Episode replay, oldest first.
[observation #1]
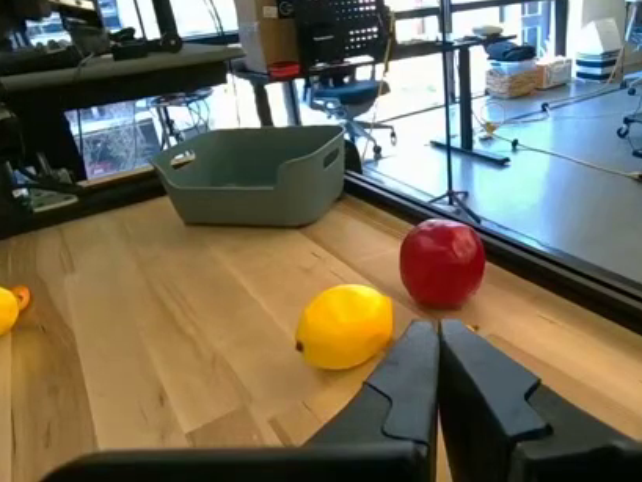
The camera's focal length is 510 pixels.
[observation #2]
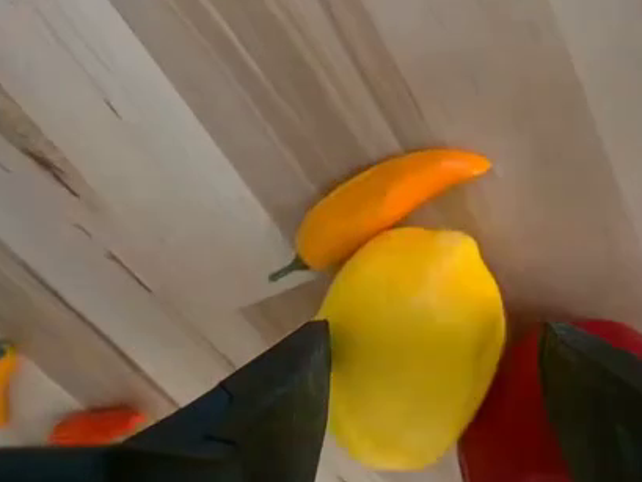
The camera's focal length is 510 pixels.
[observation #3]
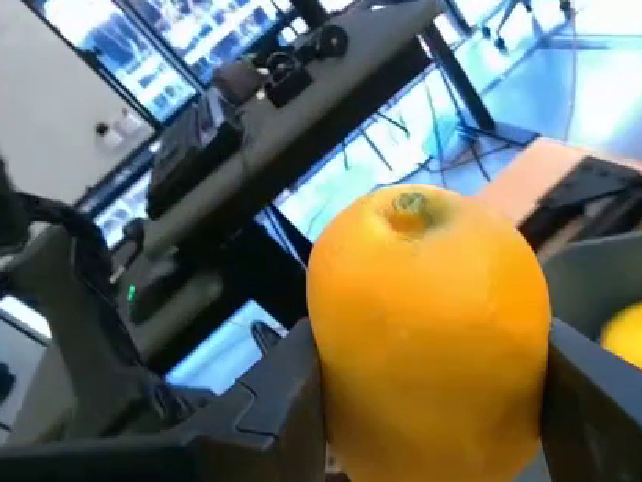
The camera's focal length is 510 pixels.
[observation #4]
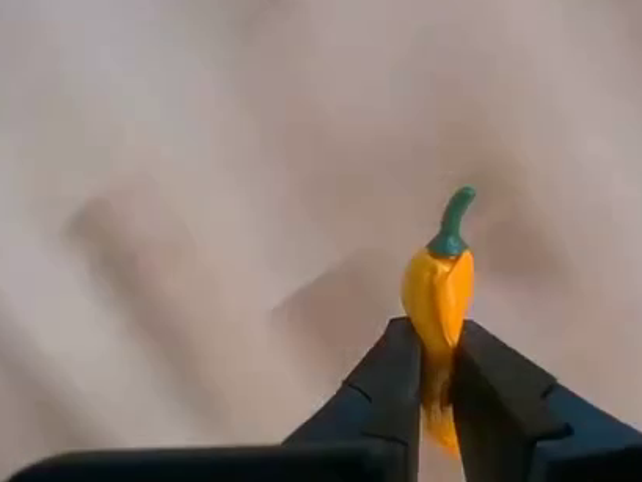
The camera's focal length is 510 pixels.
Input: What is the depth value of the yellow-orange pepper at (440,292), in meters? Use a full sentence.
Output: The image puts the yellow-orange pepper at (440,292) at a depth of 0.100 meters.
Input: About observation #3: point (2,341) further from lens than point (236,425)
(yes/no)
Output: Yes.
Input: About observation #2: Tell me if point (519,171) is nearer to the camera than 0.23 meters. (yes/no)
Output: Yes.
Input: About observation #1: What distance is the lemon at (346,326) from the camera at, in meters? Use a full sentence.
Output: The camera is separated from the lemon at (346,326) by 0.317 meters.
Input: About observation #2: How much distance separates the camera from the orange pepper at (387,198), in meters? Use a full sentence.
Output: The orange pepper at (387,198) appears at a camera distance of 0.124 meters.
